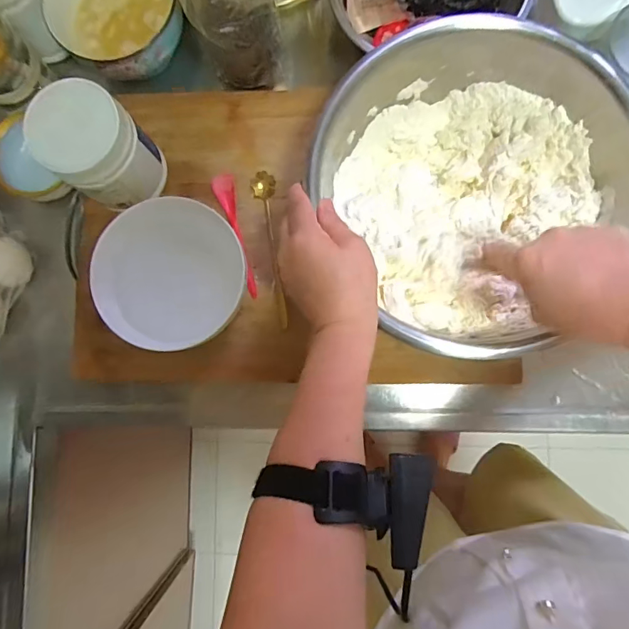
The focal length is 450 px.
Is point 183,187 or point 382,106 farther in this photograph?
point 183,187

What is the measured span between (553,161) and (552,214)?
0.197 ft

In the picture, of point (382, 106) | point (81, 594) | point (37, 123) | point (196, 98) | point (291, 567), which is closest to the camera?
point (291, 567)

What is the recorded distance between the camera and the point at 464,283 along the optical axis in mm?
436

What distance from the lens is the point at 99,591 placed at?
87.7 cm

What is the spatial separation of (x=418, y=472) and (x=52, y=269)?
1.578 ft

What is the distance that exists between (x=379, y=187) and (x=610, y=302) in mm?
253

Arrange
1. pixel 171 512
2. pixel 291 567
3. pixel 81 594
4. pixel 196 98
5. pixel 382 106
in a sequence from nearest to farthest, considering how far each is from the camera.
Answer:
pixel 291 567 → pixel 382 106 → pixel 196 98 → pixel 81 594 → pixel 171 512

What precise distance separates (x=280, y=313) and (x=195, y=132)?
226 millimetres

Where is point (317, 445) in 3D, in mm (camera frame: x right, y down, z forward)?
(2, 85, 293)

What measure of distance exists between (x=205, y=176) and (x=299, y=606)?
16.81 inches

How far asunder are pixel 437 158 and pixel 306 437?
1.107 ft

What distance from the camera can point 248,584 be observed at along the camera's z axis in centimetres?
25.3

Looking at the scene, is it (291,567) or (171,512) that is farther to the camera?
(171,512)

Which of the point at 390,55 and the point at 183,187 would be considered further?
the point at 183,187

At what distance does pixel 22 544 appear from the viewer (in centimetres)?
49.5

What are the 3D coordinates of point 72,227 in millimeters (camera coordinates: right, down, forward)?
(-274, -99, 513)

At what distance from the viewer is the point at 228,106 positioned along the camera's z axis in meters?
0.509

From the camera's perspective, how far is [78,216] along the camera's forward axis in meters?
0.515

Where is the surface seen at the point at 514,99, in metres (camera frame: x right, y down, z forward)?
(0.193, -0.208, 0.436)

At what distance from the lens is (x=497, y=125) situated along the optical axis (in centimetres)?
45.6

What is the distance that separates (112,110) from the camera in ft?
1.302

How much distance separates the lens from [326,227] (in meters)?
0.362
